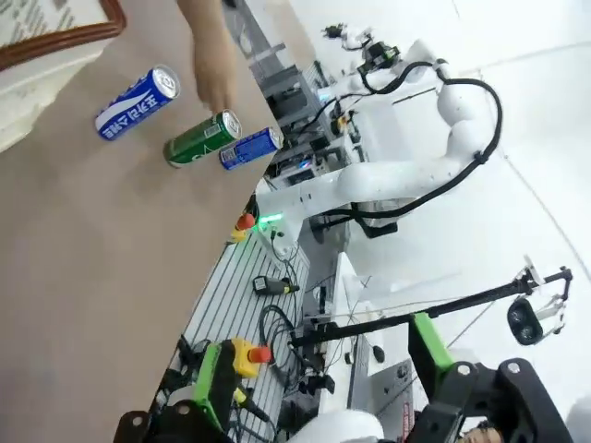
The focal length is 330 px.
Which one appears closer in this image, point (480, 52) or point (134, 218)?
point (134, 218)

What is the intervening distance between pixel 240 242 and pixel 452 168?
2.046ft

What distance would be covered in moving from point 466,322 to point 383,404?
1487 millimetres

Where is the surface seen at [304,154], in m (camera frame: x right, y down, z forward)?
(0.019, -0.747, 2.883)

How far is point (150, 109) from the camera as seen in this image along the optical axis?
0.38m

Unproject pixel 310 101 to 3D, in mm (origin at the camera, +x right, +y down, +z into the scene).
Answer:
(67, -1074, 2446)

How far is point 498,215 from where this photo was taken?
3181mm

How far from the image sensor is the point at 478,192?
3.59 meters

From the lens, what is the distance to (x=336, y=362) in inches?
43.10

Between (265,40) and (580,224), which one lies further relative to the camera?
(265,40)

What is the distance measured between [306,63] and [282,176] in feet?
3.39

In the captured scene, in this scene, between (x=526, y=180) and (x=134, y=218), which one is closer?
(x=134, y=218)

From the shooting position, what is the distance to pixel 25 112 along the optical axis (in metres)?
0.21

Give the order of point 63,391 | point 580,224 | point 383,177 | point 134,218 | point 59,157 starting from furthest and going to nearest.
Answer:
point 580,224 → point 383,177 → point 134,218 → point 59,157 → point 63,391

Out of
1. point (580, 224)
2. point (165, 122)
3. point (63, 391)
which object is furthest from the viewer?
point (580, 224)

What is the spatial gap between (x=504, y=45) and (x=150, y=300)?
4710 millimetres

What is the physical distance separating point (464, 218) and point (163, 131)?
11.615ft

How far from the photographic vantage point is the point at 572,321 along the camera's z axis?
76.36 inches

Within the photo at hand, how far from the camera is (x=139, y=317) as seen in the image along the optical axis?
0.41 metres

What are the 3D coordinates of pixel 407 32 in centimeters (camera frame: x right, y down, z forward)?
(135.6, -264.7, 357.0)

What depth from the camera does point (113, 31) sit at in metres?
0.20

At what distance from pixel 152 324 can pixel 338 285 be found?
3.108 feet

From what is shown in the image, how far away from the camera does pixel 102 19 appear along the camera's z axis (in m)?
0.20
